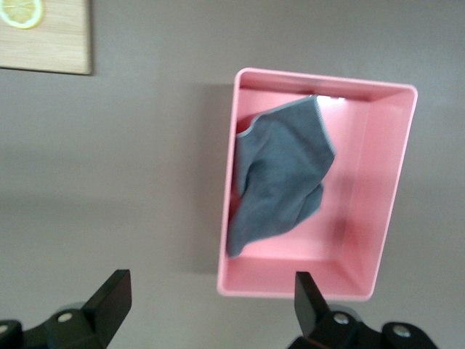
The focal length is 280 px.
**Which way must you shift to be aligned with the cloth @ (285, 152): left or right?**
From what I can see, right.

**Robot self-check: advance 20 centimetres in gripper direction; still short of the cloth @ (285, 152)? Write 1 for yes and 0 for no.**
1

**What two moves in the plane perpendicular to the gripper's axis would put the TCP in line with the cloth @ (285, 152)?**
You'd move 9.7 centimetres to the right and 6.3 centimetres up.

